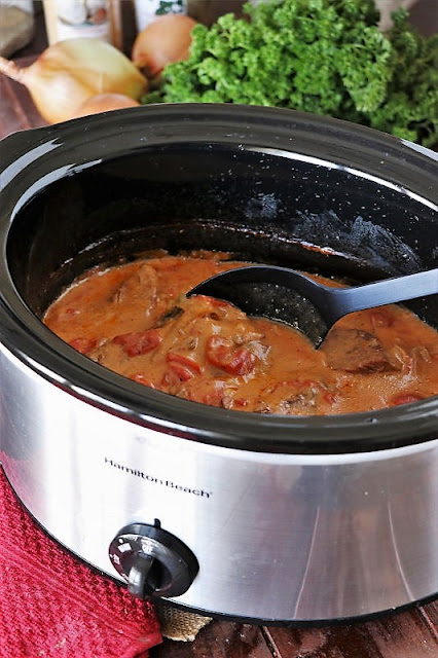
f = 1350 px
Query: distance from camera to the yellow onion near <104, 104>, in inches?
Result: 48.6 in
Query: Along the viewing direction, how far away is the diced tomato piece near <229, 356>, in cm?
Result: 88.5 cm
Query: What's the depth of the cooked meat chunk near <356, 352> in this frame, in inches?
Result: 36.4 in
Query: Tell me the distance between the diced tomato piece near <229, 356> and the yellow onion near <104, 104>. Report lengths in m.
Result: 0.430 m
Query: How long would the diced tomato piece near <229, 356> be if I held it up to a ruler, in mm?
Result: 34 mm
